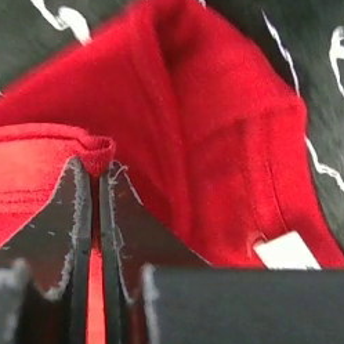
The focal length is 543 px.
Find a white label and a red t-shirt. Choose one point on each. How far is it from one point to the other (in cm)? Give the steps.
White label: pixel (289, 250), depth ≈ 21.0 cm
Red t-shirt: pixel (207, 111), depth ≈ 19.9 cm
Difference in the image plane ≈ 6.4 cm
Depth difference = 21.0 - 19.9 = 1.1 cm
Total distance = √(difference in the image plane² + depth difference²) = √(6.4² + 1.1²) = 6.5 cm
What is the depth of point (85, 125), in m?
0.21
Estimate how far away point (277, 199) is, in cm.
20.6
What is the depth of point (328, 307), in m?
0.03
